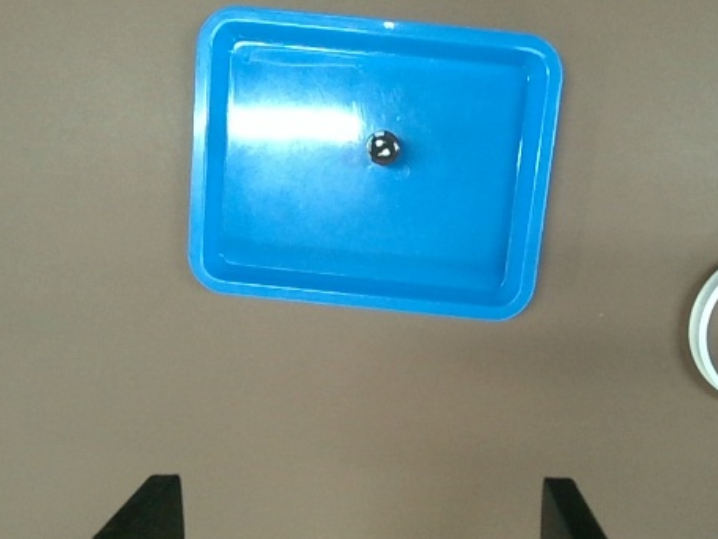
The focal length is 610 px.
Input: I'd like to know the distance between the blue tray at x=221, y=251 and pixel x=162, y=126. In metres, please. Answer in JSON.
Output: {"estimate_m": 0.132}
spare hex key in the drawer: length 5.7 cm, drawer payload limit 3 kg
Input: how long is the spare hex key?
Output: The spare hex key is 5.7 cm long.
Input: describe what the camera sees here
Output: A shiny blue tray holding a small dark round object sits on a brown surface, with part of a white curved object at the right edge and two black gripper tips at the bottom.
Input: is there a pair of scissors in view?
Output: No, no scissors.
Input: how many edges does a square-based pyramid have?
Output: 8 edges
